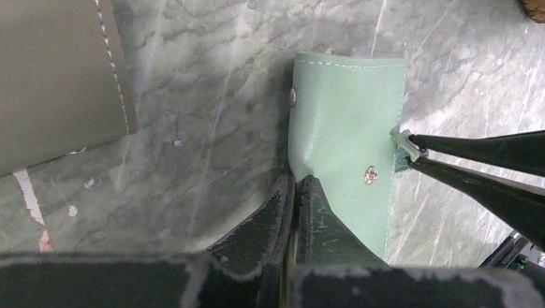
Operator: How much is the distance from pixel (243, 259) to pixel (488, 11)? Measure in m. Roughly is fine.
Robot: 0.26
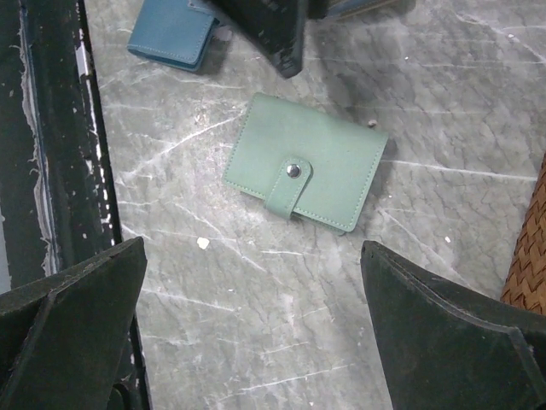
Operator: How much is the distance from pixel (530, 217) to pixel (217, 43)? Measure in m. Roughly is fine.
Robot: 0.27
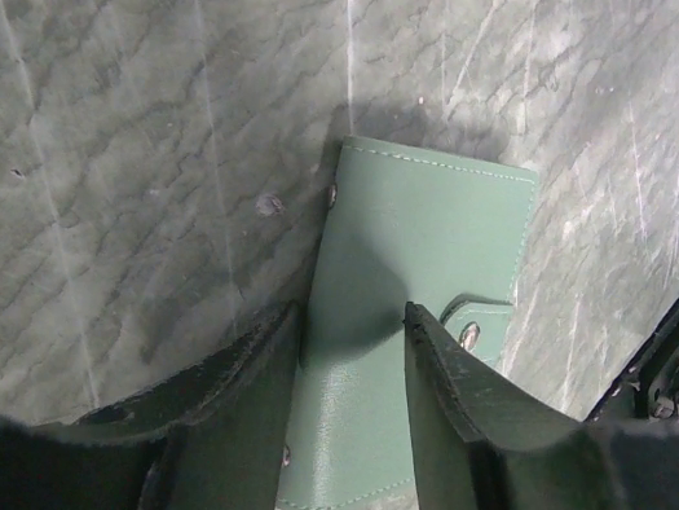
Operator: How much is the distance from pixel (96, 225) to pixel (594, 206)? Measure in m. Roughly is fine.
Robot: 0.20
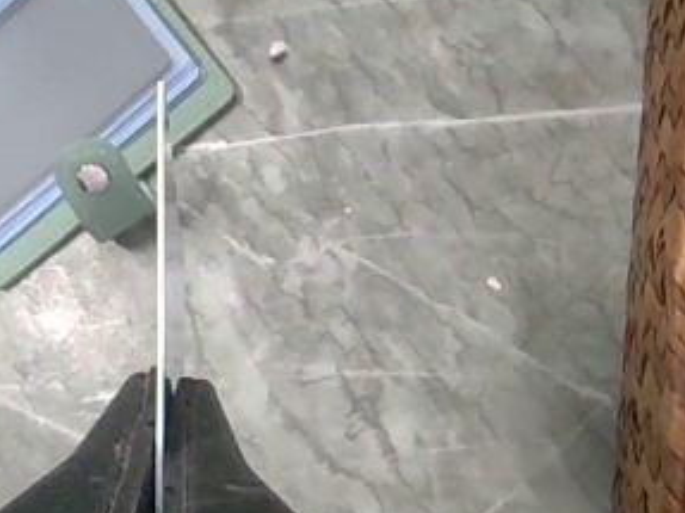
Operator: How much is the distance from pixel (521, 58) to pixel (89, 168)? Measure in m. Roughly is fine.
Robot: 0.13
